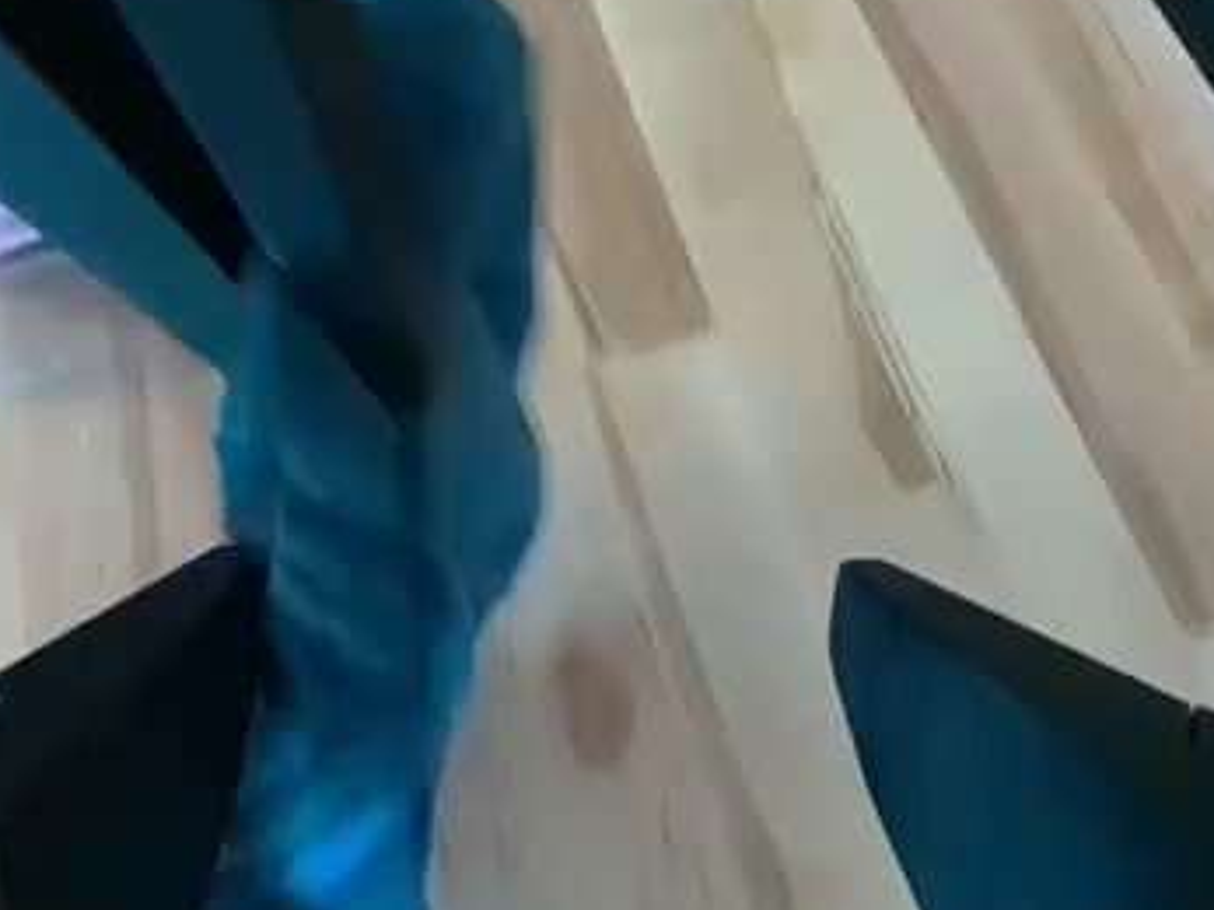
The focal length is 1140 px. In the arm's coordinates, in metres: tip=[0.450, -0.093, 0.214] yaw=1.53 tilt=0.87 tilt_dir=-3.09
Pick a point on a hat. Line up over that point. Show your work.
Hat: at (376, 481)
Going straight down, the gripper lands at: (598, 896)
Offset right in the picture: about -0.015 m
Offset up in the picture: about 0.004 m
Picture right, in the arm's axes = (cos(yaw), sin(yaw)) = (cos(1.53), sin(1.53)) = (0.041, 0.999)
Picture up, in the arm's axes = (-sin(yaw), cos(yaw)) = (-0.999, 0.041)
Move = offset right * picture right + offset up * picture up = -0.015 * (0.041, 0.999) + 0.004 * (-0.999, 0.041) = (-0.005, -0.015) m
Target = tip + move = (0.450, -0.093) + (-0.005, -0.015) = (0.445, -0.108) m
Length of the move = sqrt((-0.005)^2 + (-0.015)^2) = 0.016 m
Already lined up (within 0.02 m)? 0.016 < 0.02, so yes
